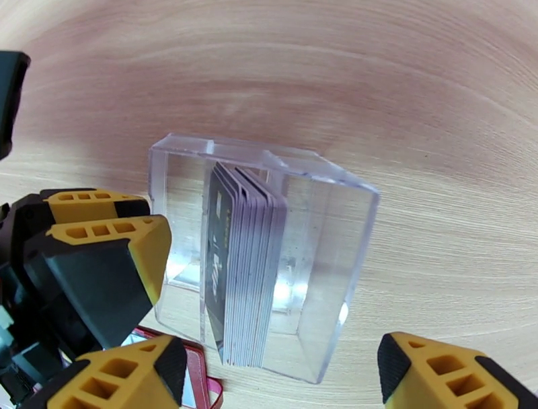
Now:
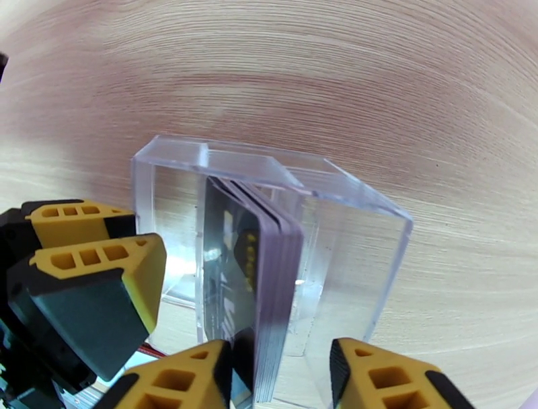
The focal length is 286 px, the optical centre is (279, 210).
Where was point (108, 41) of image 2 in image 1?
[130, 50]
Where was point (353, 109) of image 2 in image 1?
[348, 108]
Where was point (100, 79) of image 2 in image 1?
[123, 84]
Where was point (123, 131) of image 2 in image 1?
[145, 131]
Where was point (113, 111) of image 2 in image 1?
[137, 113]
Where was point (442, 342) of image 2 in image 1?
[442, 328]
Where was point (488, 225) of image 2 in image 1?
[479, 211]
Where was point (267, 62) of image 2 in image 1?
[273, 69]
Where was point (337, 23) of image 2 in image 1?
[332, 34]
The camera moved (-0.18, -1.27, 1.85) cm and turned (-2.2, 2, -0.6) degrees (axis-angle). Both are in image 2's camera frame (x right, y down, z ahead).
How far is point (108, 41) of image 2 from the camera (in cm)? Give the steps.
In image 1: (130, 50)
Lens distortion: too large to triangulate
Depth ~ 12.1 cm
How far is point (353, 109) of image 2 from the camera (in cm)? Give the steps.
In image 1: (348, 108)
Lens distortion: too large to triangulate
Depth ~ 12.5 cm
